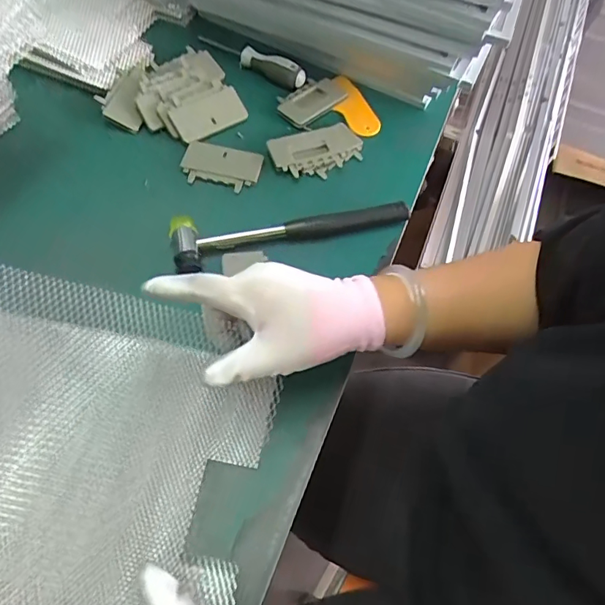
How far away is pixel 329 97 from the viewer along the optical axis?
605 millimetres

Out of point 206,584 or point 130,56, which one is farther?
point 130,56

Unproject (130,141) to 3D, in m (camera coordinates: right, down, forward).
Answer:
(-0.191, -0.179, 0.544)

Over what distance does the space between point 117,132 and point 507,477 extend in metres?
0.513

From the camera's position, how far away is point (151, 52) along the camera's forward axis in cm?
60.7

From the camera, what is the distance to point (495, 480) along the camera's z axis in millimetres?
278

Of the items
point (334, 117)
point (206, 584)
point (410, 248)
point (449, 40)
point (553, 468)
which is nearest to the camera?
point (553, 468)

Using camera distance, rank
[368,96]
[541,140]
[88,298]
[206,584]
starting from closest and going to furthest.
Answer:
[206,584]
[88,298]
[368,96]
[541,140]

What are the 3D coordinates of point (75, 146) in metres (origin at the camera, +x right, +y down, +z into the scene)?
(-0.248, -0.170, 0.535)

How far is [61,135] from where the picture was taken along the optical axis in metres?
0.543

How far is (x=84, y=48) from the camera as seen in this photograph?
0.567m

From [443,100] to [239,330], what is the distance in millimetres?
402

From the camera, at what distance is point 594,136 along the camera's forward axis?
135.6cm

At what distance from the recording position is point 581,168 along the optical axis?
41.55 inches

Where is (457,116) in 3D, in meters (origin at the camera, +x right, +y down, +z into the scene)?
(0.288, -0.345, 0.909)

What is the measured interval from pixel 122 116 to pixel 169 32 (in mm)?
169

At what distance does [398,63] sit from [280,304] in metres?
0.377

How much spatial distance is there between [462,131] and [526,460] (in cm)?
75.6

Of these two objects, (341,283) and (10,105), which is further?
(10,105)

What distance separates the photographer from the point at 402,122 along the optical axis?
23.79 inches

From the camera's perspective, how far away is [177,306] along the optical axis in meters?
0.383

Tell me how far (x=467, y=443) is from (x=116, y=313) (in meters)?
0.270

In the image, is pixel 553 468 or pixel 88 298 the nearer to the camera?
pixel 553 468
